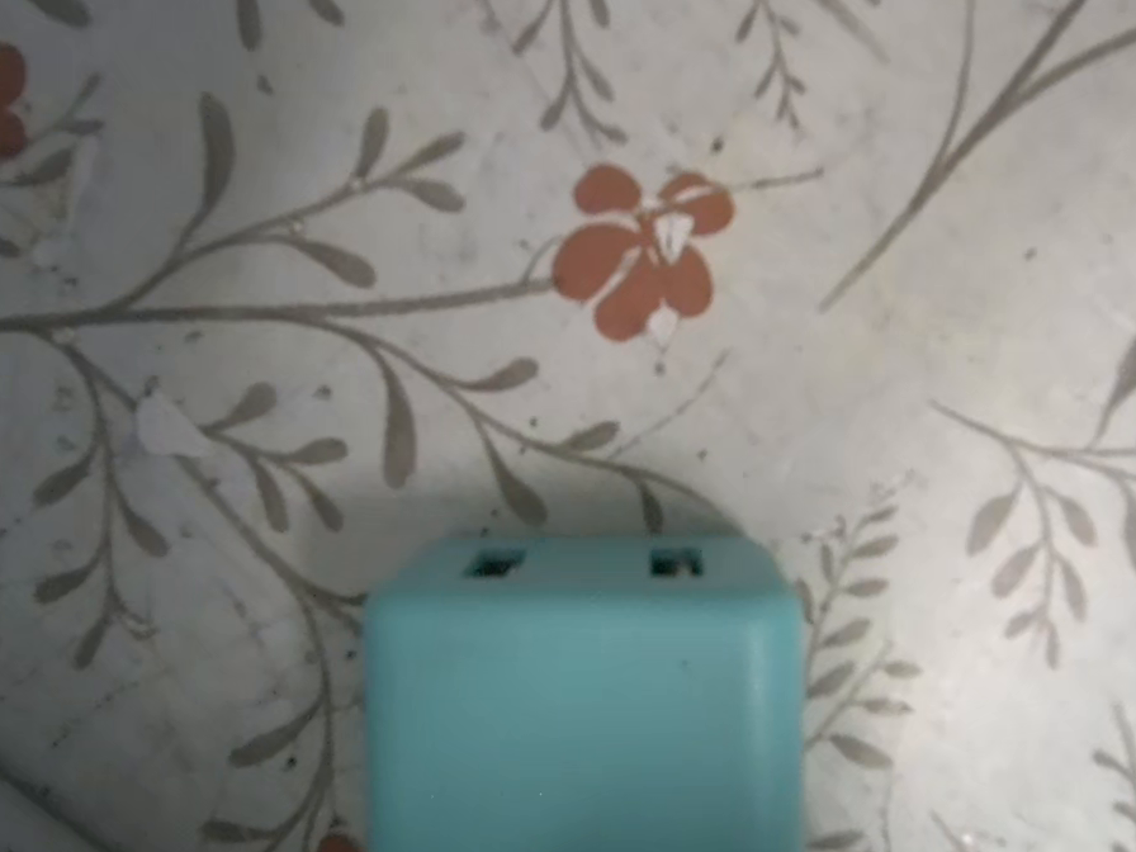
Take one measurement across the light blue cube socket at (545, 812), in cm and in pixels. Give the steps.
Actual size ~ 3.9 cm
Edge pixels: (370, 814), (800, 810)
Size in the image = sqrt((800 - 370)**2 + (814 - 810)**2) = 430 px
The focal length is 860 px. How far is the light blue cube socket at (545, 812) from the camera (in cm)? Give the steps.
Distance from the camera = focal length * actual size / size in the image = 860 * 3.9 / 430 = 7.8 cm
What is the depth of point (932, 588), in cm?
9.7
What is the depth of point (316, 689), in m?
0.10
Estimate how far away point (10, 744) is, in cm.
10.7
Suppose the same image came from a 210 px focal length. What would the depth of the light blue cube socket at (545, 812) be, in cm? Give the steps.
Distance from the camera = focal length * actual size / size in the image = 210 * 3.9 / 430 = 1.9 cm
